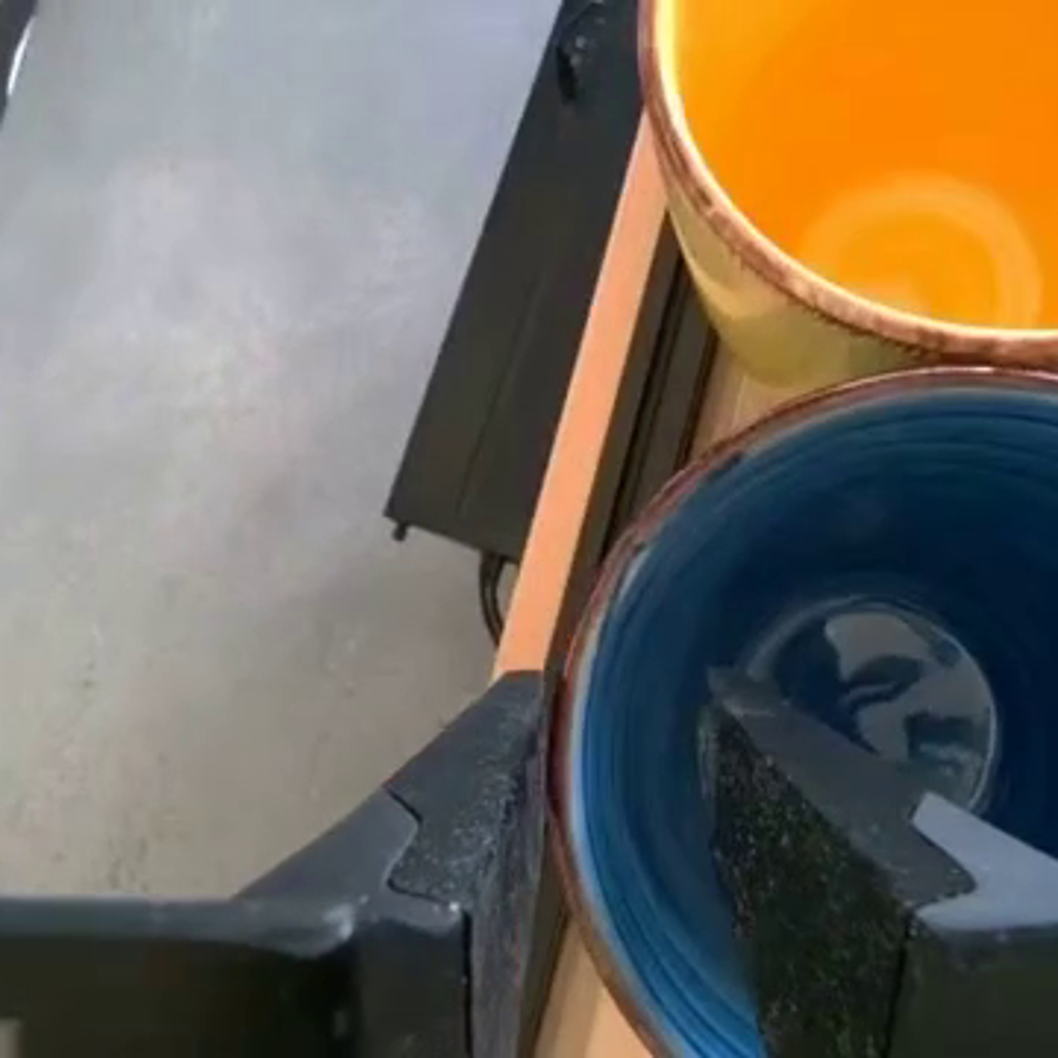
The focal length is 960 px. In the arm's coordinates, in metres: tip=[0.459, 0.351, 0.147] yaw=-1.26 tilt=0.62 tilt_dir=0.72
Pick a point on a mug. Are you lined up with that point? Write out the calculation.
Mug: at (980, 480)
Spot straight below the gripper: (617, 704)
Gap right in the image ≈ 0.044 m
Gap up in the image ≈ 0.028 m
Image right, in the arm's axes = (cos(yaw), sin(yaw)) = (cos(-1.26), sin(-1.26)) = (0.306, -0.952)
Image up, in the arm's axes = (-sin(yaw), cos(yaw)) = (0.952, 0.306)
Move = gap right * image right + gap up * image up = 0.044 * (0.306, -0.952) + 0.028 * (0.952, 0.306) = (0.040, -0.033) m
Goal = tip + move = (0.459, 0.351) + (0.040, -0.033) = (0.499, 0.318) m
Distance to move = sqrt(0.040^2 + (-0.033)^2) = 0.052 m
Lined up (within 0.02 m)? 0.052 >= 0.02, so no
